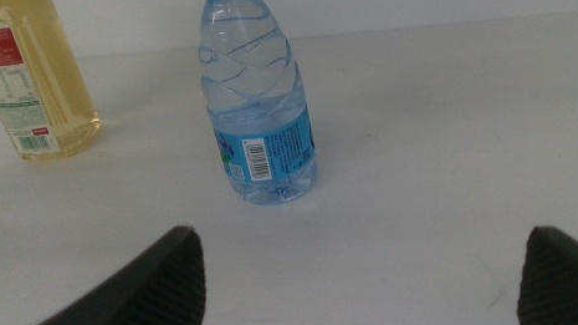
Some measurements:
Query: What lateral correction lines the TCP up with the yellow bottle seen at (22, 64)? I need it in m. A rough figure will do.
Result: My estimate is 0.25 m to the left.
